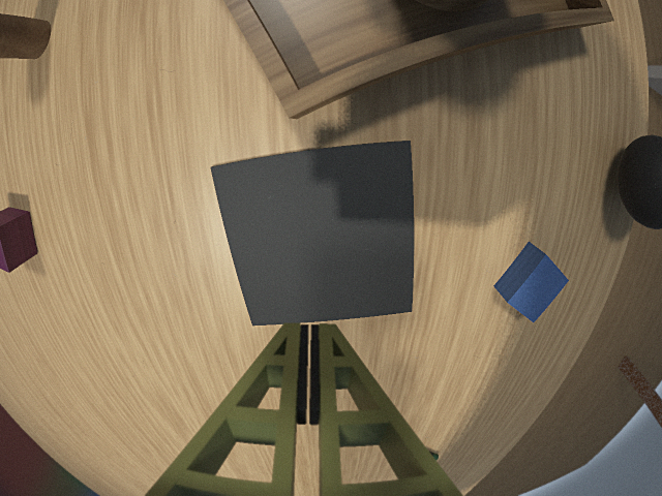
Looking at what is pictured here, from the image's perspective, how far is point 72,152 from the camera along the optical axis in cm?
11.5

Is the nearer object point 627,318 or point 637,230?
point 637,230

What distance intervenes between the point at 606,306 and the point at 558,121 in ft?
5.778

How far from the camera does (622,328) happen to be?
1.179 m

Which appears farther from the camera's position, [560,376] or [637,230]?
[637,230]

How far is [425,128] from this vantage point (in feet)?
0.389

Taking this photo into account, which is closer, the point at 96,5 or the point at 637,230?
the point at 96,5

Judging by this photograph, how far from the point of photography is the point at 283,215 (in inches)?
5.22

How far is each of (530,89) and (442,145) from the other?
0.061m

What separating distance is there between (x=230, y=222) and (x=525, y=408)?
0.310 metres

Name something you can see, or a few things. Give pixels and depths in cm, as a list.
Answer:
- block (531, 282): 13.2 cm
- tile (321, 231): 13.6 cm
- ball (633, 187): 9.8 cm

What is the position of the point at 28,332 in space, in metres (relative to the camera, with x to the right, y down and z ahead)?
(-0.322, 0.092, 0.180)

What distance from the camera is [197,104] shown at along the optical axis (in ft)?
0.367

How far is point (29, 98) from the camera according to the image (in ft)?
0.315

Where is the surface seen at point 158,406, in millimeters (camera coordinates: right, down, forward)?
(-156, 147, 207)

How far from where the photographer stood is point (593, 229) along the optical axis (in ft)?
0.454

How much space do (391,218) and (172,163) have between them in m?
0.109

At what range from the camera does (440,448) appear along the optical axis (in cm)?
23.6
